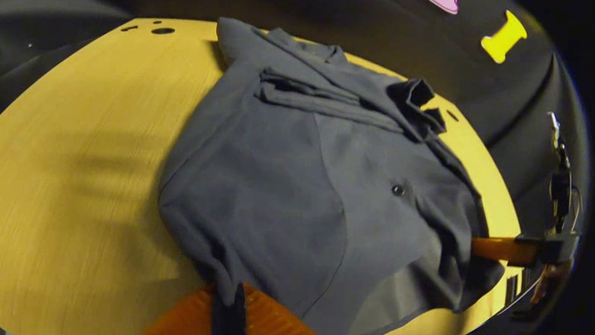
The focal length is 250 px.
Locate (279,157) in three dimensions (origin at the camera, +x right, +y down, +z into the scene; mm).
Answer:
(-17, -12, 242)

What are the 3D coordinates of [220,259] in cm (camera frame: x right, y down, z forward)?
(-5.0, 7.1, 14.6)

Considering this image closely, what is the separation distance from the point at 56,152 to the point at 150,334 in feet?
0.756

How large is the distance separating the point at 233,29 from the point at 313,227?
39.6 centimetres

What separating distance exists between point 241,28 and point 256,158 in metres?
0.316

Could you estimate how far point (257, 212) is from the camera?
191mm

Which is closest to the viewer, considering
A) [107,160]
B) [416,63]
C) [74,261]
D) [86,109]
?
[74,261]

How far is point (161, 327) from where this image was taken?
0.070 meters

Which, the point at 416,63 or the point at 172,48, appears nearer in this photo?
the point at 172,48

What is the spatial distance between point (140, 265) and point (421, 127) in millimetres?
435

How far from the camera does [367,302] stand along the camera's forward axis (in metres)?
0.168

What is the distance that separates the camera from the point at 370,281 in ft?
0.598

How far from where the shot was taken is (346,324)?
15.1 cm

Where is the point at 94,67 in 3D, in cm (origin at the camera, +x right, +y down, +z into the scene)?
(-31.9, -20.6, 26.5)

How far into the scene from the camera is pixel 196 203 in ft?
0.562

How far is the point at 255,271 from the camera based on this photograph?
15.4cm

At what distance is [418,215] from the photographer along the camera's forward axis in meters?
0.257

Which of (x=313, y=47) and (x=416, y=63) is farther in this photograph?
(x=416, y=63)

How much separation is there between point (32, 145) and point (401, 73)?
0.860 m

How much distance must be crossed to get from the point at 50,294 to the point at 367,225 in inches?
11.17

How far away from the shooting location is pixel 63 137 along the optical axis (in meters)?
0.168

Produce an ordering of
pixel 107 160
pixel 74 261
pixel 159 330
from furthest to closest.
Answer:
pixel 107 160
pixel 74 261
pixel 159 330

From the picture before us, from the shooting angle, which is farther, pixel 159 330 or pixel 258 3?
pixel 258 3
